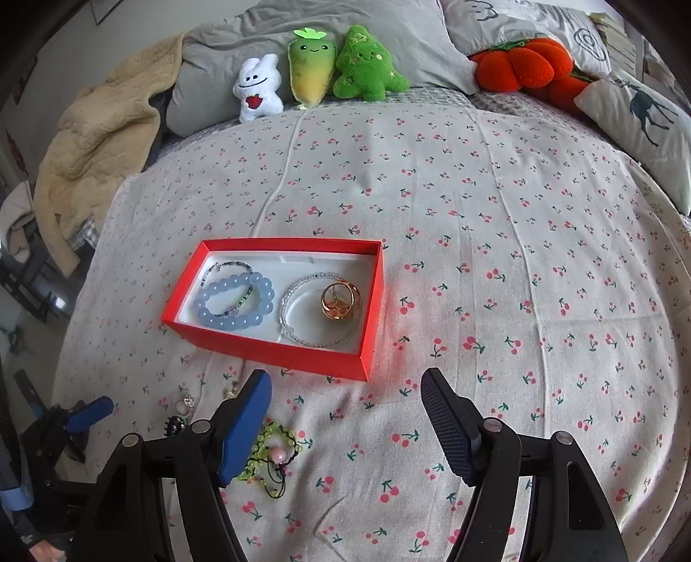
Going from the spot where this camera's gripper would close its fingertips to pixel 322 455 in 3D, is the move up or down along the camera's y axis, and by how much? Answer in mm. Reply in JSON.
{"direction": "down", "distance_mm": 74}

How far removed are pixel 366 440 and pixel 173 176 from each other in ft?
1.837

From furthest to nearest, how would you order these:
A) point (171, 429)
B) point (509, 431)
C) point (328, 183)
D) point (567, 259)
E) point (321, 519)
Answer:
point (328, 183) > point (567, 259) > point (171, 429) > point (321, 519) > point (509, 431)

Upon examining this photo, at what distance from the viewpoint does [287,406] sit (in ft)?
0.637

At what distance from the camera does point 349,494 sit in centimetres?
15.2

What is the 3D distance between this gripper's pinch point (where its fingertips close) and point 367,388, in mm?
70

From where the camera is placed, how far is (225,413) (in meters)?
0.079

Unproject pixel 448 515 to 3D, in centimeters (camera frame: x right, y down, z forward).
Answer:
(6.9, 14.4, 12.9)

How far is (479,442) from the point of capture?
2.59 inches

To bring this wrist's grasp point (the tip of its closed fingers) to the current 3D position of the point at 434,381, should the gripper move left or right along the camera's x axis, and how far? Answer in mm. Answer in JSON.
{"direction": "right", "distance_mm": 33}

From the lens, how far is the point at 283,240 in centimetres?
21.2

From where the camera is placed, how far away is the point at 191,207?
0.359 m

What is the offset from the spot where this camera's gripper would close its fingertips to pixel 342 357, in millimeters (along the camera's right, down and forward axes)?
(-4, -4, 30)

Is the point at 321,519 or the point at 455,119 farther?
the point at 455,119

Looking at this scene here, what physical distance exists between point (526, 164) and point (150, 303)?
0.542 meters

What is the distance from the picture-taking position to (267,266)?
0.226 meters

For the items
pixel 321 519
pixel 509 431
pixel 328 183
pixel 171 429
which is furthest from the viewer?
pixel 328 183

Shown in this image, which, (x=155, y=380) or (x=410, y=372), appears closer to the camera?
(x=410, y=372)

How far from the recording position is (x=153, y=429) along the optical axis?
0.637 ft

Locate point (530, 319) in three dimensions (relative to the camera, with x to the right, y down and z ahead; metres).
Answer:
(0.158, 0.013, 0.190)

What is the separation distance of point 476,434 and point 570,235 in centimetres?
29.8

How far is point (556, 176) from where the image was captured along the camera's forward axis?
0.843ft

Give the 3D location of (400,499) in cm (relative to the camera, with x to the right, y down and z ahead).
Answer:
(3.7, 13.4, 14.4)

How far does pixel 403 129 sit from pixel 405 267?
0.236 metres

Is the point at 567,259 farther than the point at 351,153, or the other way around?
the point at 351,153

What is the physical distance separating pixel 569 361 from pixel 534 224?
16.4cm

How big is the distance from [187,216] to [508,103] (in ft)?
2.324
